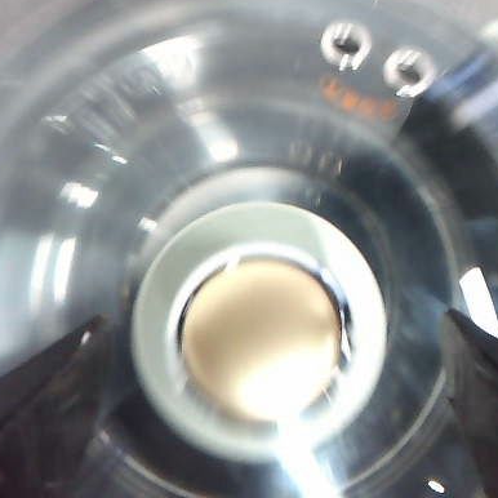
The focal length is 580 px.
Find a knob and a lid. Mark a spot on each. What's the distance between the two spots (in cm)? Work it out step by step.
Knob: pixel (258, 328), depth ≈ 14.1 cm
Lid: pixel (243, 229), depth ≈ 15.2 cm
Difference in the image plane ≈ 2.3 cm
Depth difference = 15.2 - 14.1 = 1.1 cm
Straight-line distance = sqrt(difference in the image plane^2 + depth difference^2) = sqrt(2.3^2 + 1.1^2) = 2.5 cm
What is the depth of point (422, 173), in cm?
28.2
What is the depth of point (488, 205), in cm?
24.0
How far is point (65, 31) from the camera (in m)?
0.199
